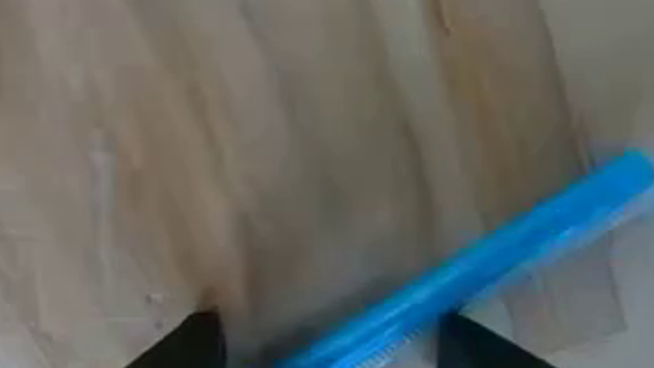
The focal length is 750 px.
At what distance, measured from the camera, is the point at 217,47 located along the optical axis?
0.301 ft

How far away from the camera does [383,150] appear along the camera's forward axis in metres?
0.10

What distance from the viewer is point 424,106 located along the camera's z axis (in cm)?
9.7

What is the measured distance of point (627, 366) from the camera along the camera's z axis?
11.6 cm

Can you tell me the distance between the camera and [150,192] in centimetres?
9.7

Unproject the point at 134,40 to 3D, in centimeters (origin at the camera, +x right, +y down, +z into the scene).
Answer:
(-2.3, -1.7, 9.1)

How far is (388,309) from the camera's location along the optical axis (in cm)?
10.6

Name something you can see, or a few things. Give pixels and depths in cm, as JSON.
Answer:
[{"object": "thin blue utensil", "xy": [482, 267], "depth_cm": 10.4}]

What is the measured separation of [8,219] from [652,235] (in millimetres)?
89

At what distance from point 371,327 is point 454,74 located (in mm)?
37

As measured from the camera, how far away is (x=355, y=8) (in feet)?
0.30

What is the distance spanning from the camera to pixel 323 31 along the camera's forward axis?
9.3cm

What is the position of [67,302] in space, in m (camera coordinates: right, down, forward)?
(-0.036, 0.017, 0.101)

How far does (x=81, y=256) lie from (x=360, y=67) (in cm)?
4.5
